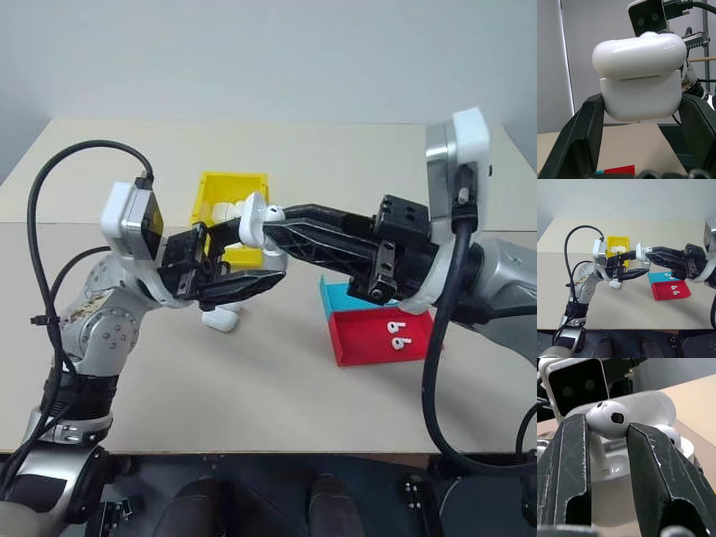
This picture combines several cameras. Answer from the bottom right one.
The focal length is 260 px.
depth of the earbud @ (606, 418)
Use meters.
The range from the camera to the earbud @ (606, 418) is 0.096 meters.
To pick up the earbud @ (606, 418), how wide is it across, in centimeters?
To fit around the earbud @ (606, 418), the fingers should spread 1.6 centimeters.
